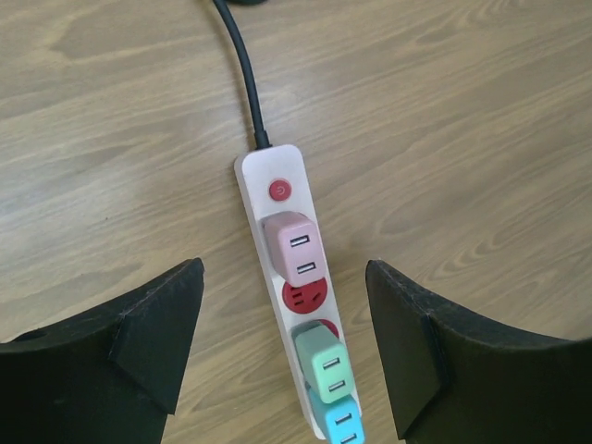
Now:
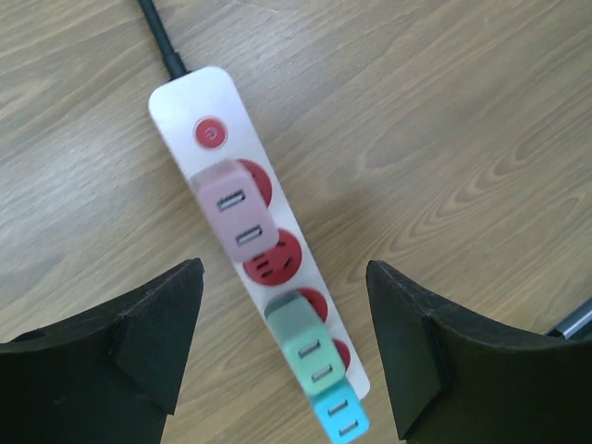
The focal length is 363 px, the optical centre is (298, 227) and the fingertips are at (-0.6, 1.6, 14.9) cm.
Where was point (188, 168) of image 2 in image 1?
[259, 212]
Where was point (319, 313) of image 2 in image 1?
[338, 338]
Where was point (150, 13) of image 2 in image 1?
[253, 98]
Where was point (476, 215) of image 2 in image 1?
[459, 283]
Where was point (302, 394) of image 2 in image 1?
[301, 417]
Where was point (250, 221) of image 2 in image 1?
[309, 258]
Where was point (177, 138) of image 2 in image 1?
[255, 189]
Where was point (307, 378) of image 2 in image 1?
[325, 388]
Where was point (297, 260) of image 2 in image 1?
[323, 296]
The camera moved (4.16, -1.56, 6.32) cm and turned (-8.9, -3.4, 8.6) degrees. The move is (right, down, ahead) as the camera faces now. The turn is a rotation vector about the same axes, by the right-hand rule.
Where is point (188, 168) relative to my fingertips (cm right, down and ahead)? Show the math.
Same point in image 1: (259, 212)
Lens distortion: small
With the camera's turn undone = (259, 212) rotated by (8.9, 3.4, -8.6) degrees = (274, 160)
Shift in x = 274 − 188 = 86 px
Pixels from centre = 274 − 298 = -24 px
Depth = (focal length × move right − pixels from centre × move ahead) ÷ shift = (363 × 4.16 − (-24) × 6.32) ÷ 86 = (1510.08 − (-151.68)) ÷ 86 = 1661.76 ÷ 86 = 19.3 cm
Right of the camera = (x − centre x) × depth ÷ focal length = (188 − 298) × 19.3 ÷ 363 = -5.8 cm
Down from the camera = (y − centre y) × depth ÷ focal length = (168 − 227) × 19.3 ÷ 363 = -3.1 cm
From the fingertips = (right, down, depth) − fingertips = (-5.8, -3.1, 19.3) − (-0.6, 1.6, 14.9) = (-5.2, -4.7, 4.4) cm
Would closing now pinch that exact spot? no
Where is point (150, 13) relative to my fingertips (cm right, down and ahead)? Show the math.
Same point in image 1: (253, 98)
Lens distortion: small
With the camera's turn undone = (253, 98) rotated by (8.9, 3.4, -8.6) degrees = (248, 39)
Shift in x = 248 − 150 = 98 px
Pixels from centre = 248 − 298 = -50 px
Depth = (focal length × move right − pixels from centre × move ahead) ÷ shift = (363 × 4.16 − (-50) × 6.32) ÷ 98 = (1510.08 − (-316)) ÷ 98 = 1826.08 ÷ 98 = 18.6 cm
Right of the camera ≈ -7.7 cm
Down from the camera ≈ -11.1 cm
From the fingertips = (right, down, depth) − fingertips = (-7.7, -11.1, 18.6) − (-0.6, 1.6, 14.9) = (-7.1, -12.7, 3.7) cm
Would closing now pinch that exact spot? no
